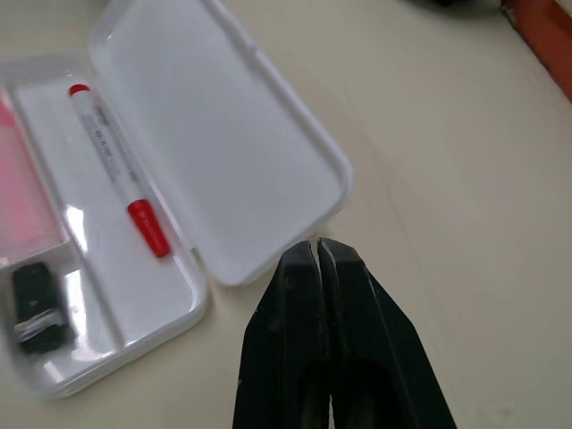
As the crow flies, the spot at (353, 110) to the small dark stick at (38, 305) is 25 centimeters.
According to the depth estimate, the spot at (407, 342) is 6 centimeters from the camera.
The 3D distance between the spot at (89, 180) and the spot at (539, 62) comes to 50 centimeters.
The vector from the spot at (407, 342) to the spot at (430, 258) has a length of 19 centimeters.
